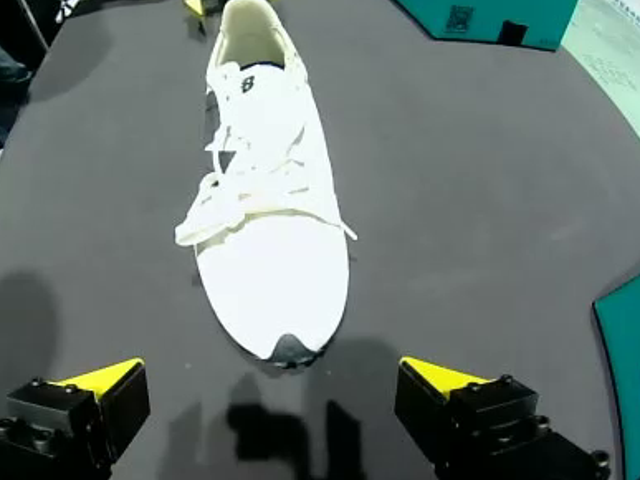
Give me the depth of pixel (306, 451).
20.2 cm.
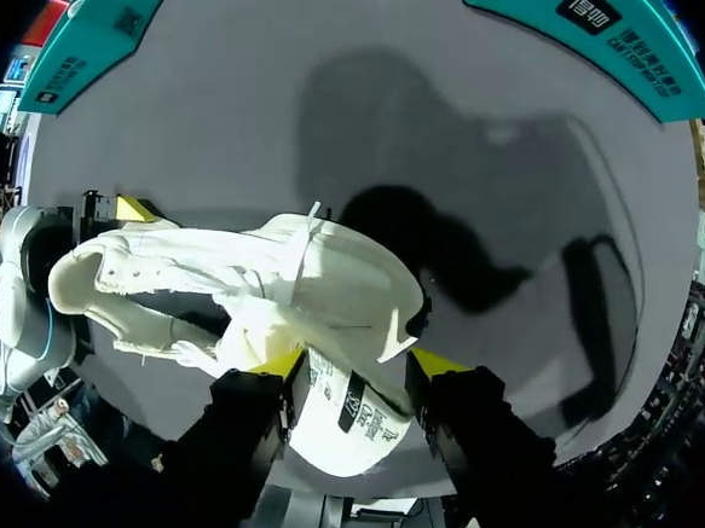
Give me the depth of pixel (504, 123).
15.3 cm.
